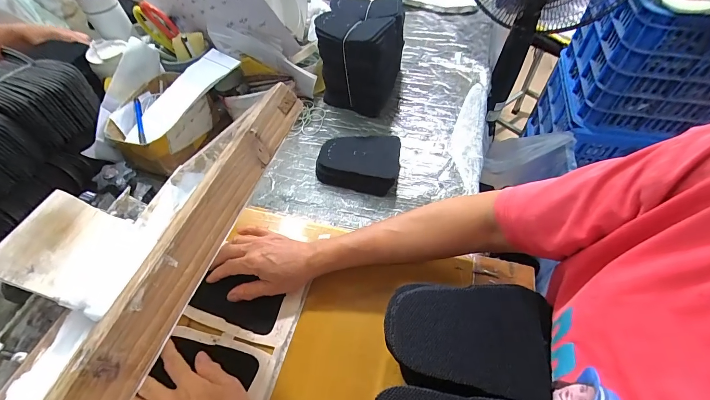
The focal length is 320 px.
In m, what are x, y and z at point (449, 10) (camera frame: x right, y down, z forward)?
(0.264, -0.525, 0.902)

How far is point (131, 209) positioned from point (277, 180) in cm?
23.1

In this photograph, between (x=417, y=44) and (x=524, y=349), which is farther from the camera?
(x=417, y=44)

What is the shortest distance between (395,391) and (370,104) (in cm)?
54.7

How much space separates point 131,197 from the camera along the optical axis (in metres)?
0.43

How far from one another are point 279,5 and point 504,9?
54.8 centimetres

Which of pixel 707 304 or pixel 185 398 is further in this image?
pixel 185 398

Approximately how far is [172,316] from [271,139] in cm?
15.0

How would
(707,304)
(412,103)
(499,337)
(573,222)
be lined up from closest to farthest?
(707,304) < (573,222) < (499,337) < (412,103)

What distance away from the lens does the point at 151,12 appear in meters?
0.62

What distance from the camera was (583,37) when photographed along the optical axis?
3.064 ft

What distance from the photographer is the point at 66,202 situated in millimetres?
351

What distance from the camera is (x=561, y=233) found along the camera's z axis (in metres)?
0.28

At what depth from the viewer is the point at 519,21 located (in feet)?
2.35

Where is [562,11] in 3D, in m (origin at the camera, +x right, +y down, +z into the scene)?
(0.511, -0.464, 0.798)

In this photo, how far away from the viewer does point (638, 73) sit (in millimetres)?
731

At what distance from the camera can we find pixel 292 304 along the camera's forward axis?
0.41m

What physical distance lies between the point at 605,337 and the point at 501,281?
7.96 inches

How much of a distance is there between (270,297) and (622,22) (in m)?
0.96

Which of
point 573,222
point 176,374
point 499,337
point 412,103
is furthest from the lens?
point 412,103

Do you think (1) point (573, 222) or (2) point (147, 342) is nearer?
(2) point (147, 342)

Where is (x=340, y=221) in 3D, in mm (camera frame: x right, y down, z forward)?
(-25, 36, 539)

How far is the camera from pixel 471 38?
83.5cm
